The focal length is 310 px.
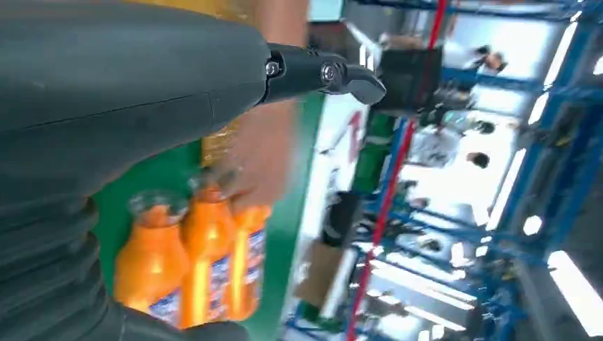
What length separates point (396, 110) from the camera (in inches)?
71.58

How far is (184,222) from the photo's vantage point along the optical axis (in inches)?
16.00

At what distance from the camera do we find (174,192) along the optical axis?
1.291 feet

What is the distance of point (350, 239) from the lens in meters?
1.129

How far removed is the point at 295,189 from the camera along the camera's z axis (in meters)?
0.790

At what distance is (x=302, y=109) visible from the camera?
0.695 metres

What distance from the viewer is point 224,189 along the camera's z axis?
438mm

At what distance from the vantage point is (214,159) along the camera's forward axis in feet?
1.465
